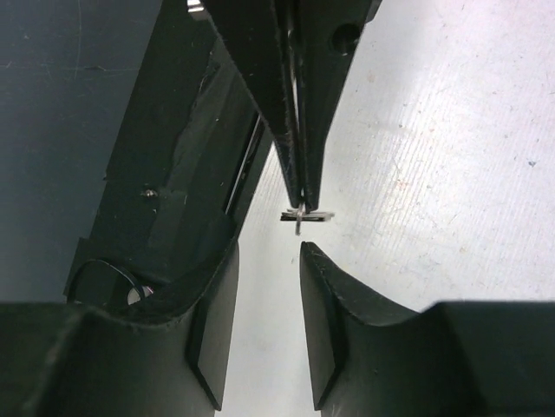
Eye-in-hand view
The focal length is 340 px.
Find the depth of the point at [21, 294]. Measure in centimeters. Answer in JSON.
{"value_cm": 36.9}
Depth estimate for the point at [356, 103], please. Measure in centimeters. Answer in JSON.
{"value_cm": 31.5}
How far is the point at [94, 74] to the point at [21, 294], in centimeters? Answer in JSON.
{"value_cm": 25.2}
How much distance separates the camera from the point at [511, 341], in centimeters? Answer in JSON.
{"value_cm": 3.1}
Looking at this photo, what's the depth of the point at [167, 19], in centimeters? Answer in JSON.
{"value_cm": 34.7}
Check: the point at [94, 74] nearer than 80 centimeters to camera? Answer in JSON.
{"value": true}
